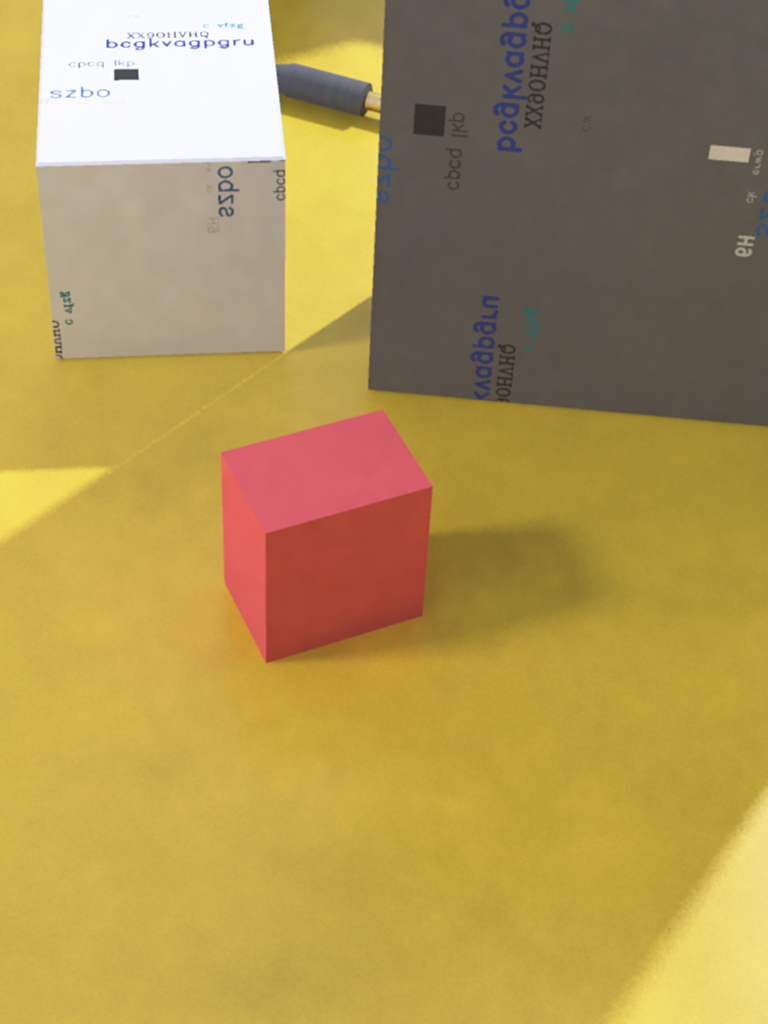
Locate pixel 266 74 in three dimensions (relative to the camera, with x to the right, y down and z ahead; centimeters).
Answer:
(-3.3, -12.4, 55.2)

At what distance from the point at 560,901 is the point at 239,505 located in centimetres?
12.1

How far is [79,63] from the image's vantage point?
552mm

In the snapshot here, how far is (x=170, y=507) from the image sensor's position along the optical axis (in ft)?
1.720

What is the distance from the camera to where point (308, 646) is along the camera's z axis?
489 mm

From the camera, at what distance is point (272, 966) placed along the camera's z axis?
0.425 meters

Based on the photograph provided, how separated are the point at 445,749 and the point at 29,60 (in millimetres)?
330

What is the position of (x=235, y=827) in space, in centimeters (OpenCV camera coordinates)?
(-3.5, 7.3, 45.1)

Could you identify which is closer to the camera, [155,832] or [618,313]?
[155,832]

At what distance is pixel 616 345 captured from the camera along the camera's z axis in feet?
1.773

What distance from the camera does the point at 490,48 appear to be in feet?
1.569

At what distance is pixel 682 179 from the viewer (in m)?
0.500

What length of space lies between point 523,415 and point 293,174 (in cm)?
13.4

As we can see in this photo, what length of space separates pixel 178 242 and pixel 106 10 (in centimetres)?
8.4

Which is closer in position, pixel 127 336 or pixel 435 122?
pixel 435 122

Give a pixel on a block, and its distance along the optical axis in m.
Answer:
(325, 534), 0.463 m

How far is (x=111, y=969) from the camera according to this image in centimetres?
42.3

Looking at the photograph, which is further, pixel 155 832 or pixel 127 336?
pixel 127 336
